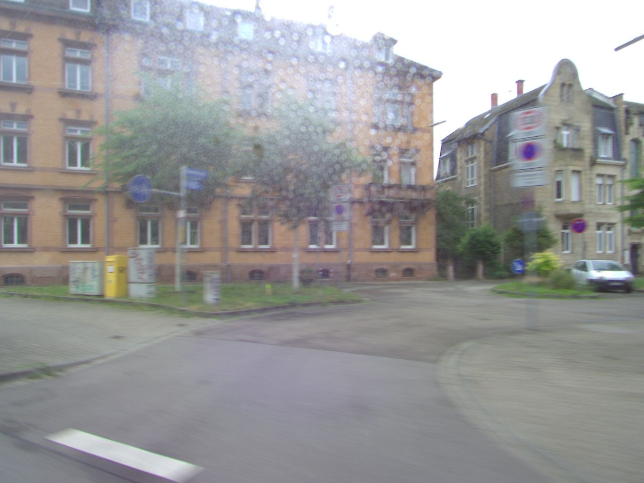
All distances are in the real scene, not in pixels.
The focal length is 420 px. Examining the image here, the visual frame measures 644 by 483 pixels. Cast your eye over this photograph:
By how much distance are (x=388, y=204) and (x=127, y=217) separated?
49.4ft

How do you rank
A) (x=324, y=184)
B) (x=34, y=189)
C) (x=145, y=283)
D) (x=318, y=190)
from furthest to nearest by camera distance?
(x=34, y=189), (x=324, y=184), (x=318, y=190), (x=145, y=283)

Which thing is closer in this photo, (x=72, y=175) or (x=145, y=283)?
(x=145, y=283)

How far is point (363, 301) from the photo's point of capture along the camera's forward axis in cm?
1402

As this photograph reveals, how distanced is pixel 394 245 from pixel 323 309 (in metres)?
15.1

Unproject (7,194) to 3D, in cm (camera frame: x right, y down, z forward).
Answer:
(-1476, -214, 1925)

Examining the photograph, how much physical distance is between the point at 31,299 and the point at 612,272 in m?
22.8

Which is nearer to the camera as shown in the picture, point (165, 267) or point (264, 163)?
point (264, 163)

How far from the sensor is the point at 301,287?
17969 mm

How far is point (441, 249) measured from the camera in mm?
33270

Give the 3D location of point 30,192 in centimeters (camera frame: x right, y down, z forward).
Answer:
(-1390, -224, 1959)

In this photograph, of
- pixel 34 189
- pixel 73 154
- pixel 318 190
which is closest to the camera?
pixel 318 190

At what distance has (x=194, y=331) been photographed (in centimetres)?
834

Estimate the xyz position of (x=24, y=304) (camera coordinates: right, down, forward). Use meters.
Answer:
(-8.32, 1.69, 11.38)

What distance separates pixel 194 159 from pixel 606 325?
38.1 feet

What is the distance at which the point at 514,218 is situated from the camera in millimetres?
31134

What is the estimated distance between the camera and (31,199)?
19654 millimetres

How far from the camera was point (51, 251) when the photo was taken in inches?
780

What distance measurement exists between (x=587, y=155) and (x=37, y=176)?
3606 cm

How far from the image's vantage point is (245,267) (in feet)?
75.7

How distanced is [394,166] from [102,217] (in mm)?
16934

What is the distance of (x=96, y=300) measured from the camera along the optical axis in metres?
12.0

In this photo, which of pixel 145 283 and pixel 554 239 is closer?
pixel 145 283
